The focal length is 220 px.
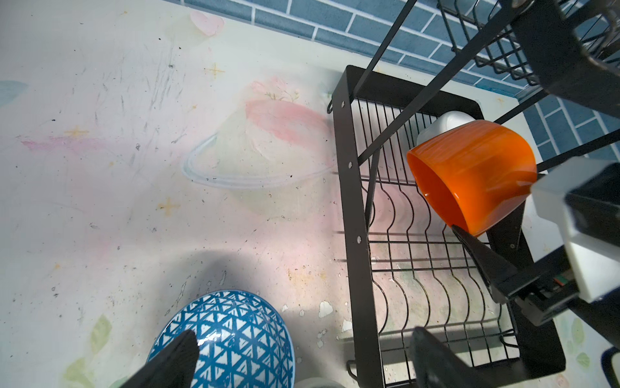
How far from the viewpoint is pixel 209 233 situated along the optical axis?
0.270m

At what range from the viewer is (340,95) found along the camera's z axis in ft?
1.112

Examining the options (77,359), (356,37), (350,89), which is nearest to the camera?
(77,359)

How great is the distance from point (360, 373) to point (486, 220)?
202 millimetres

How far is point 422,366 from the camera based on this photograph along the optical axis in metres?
0.083

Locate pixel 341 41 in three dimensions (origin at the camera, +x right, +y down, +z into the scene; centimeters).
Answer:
(8.1, -32.8, 45.9)

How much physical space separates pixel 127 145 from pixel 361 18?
0.455 metres

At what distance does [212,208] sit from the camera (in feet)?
0.917

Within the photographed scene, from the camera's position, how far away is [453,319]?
1.073ft

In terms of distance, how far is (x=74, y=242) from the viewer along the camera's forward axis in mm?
229

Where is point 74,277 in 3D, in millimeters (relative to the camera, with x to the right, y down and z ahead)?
(-233, 66, 221)

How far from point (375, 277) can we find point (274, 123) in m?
0.267

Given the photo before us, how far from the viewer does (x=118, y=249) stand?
0.239 meters

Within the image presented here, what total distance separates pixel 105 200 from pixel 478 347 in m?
0.536

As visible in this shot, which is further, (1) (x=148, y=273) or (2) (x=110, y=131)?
(2) (x=110, y=131)

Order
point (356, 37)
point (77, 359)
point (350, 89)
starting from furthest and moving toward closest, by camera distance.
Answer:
point (356, 37) > point (350, 89) > point (77, 359)

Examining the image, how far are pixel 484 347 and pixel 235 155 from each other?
1.502ft

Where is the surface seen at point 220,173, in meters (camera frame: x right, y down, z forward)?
(-0.113, -0.043, 0.296)

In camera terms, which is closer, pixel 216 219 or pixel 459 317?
pixel 216 219

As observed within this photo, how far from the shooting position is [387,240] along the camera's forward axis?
0.333 m

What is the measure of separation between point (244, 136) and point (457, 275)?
0.394m

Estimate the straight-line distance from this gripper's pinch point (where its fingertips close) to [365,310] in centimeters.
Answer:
17.1

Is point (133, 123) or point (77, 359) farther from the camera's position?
point (133, 123)

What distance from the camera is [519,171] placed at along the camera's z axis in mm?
204

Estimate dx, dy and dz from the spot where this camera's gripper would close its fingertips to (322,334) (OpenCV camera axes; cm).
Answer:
(2.4, 9.8, 17.8)

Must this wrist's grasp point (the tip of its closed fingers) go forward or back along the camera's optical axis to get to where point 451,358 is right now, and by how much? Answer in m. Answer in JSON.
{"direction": "back", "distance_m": 0.024}

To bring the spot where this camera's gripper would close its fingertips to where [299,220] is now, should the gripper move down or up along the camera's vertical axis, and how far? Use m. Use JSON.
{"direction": "up", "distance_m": 0.033}
